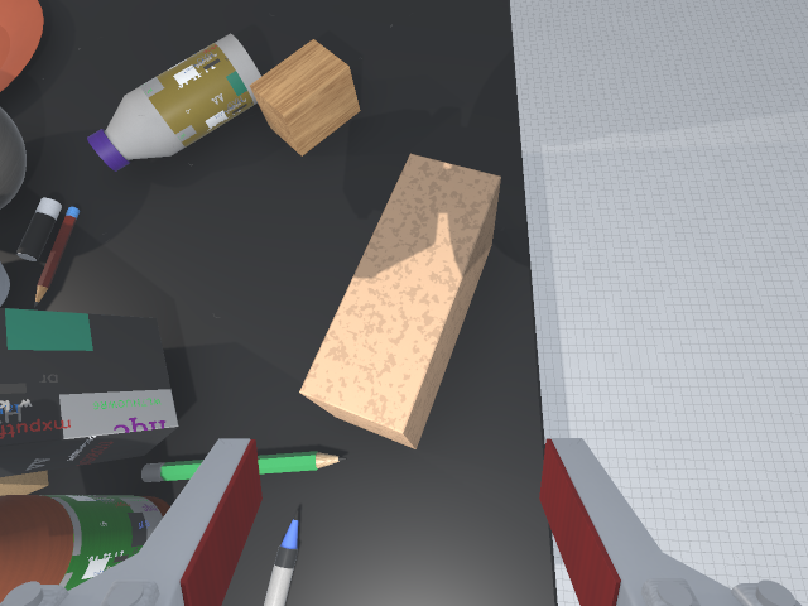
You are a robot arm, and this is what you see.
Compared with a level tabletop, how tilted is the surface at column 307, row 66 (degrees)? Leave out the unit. 0
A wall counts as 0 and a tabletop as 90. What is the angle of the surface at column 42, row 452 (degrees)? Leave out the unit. 0
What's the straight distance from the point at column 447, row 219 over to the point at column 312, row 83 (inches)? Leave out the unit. 7
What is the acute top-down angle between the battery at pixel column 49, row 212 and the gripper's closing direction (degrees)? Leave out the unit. 83
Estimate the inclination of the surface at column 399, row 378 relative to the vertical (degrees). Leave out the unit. 90
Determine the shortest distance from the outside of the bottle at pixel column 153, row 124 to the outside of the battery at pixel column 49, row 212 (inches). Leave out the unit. 2
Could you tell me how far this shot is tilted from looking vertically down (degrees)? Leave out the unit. 23
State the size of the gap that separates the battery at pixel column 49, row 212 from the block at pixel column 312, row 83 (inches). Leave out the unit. 7
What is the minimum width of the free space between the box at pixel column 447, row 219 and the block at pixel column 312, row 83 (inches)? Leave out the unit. 5
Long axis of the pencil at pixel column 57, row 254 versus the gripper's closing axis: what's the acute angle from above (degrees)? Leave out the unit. 84
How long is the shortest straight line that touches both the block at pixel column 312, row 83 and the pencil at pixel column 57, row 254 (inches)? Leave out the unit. 7
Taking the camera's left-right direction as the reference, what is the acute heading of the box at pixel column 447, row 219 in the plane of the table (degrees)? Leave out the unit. 68
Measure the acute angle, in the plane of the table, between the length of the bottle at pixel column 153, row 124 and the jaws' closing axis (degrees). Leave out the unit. 36
